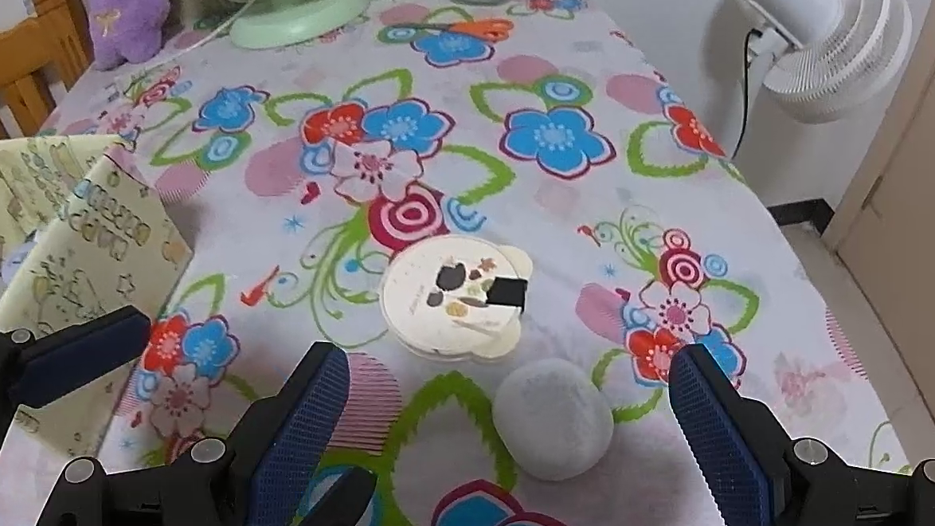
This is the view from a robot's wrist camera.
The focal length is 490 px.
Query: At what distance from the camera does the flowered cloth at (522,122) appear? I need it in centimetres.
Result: 35.8
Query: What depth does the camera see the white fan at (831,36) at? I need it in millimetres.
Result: 543
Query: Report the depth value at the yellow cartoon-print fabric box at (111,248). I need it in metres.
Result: 0.190
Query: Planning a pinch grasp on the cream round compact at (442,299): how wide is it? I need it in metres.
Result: 0.073
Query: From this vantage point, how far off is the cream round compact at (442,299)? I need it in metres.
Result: 0.240
